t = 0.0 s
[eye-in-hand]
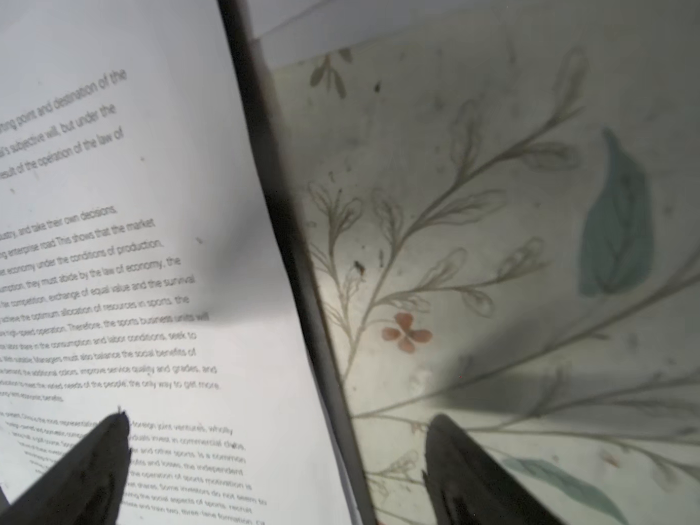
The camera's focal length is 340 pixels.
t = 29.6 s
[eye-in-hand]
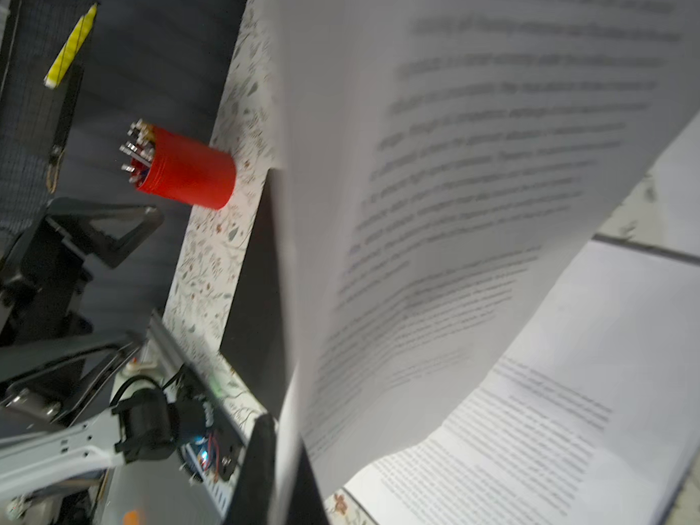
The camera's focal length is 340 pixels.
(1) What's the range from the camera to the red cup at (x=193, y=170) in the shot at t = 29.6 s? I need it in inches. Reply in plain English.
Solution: Approximately 20 in.
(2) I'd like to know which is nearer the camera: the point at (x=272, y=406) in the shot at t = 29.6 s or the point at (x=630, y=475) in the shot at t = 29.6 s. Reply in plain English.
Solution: The point at (x=630, y=475) in the shot at t = 29.6 s.
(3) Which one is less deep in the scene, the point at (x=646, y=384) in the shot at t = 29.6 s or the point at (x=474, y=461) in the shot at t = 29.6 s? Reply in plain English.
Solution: The point at (x=646, y=384) in the shot at t = 29.6 s is nearer.
